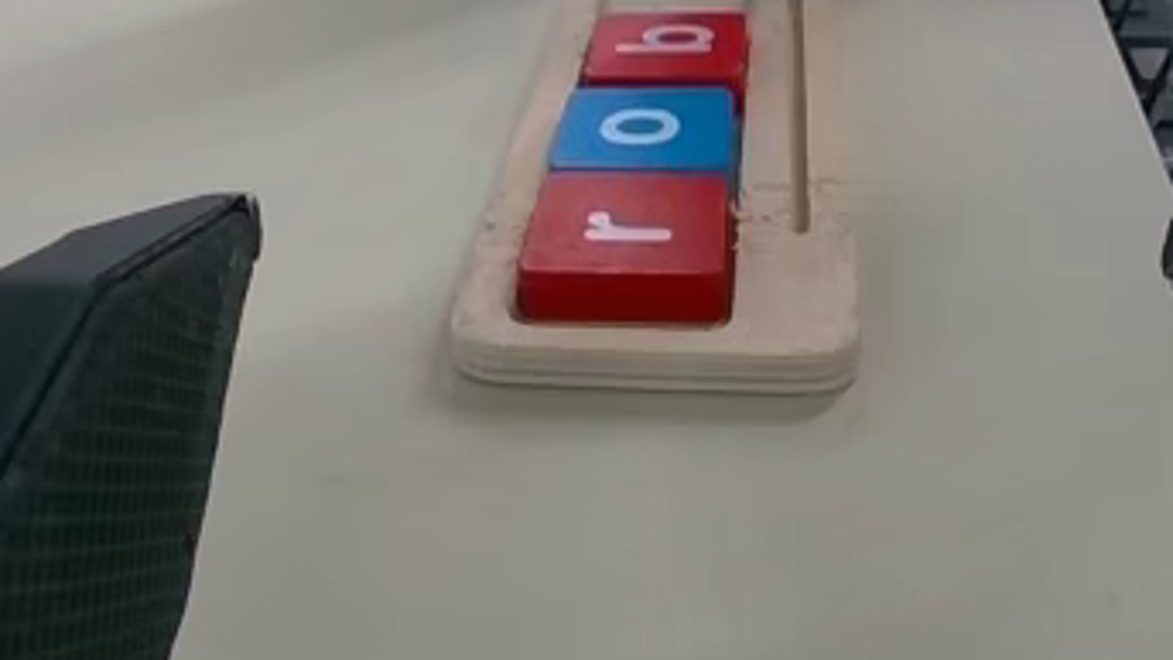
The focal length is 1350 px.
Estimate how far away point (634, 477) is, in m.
0.180
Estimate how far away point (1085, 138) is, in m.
0.249
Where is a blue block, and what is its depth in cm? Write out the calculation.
Location: (620, 131)
Endpoints: (555, 138), (736, 138)
Span in the image = 736 - 555 = 181 px
Real span ≈ 3.2 cm
Depth = focal length × real span / span in the image = 1350 × 3.2 / 181 = 23.9 cm
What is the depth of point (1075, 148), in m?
0.246
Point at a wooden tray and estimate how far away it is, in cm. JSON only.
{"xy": [788, 336], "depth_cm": 19.2}
